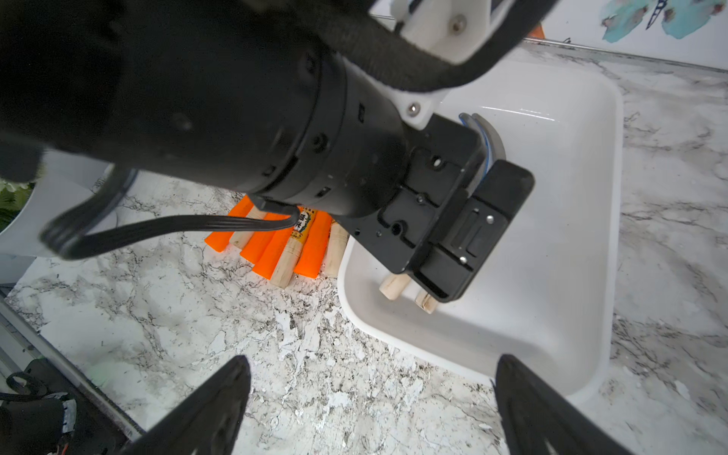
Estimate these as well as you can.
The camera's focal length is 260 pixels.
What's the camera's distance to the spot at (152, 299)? 38.0 cm.
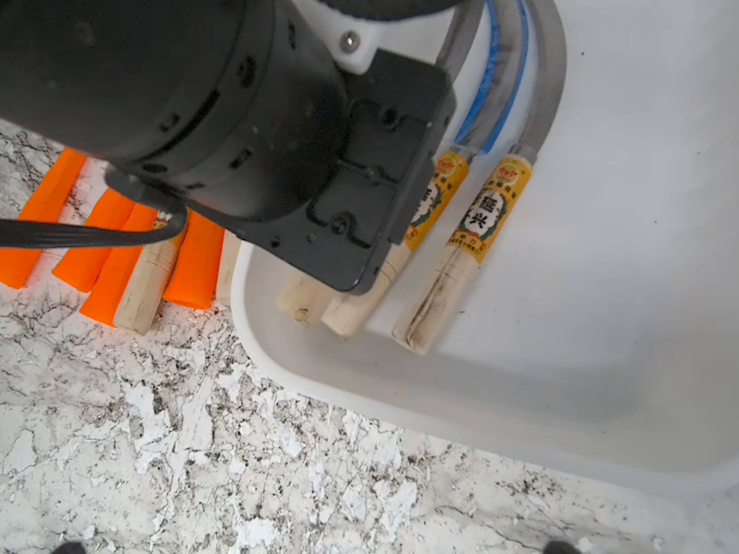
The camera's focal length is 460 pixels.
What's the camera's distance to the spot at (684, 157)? 31.7 cm.
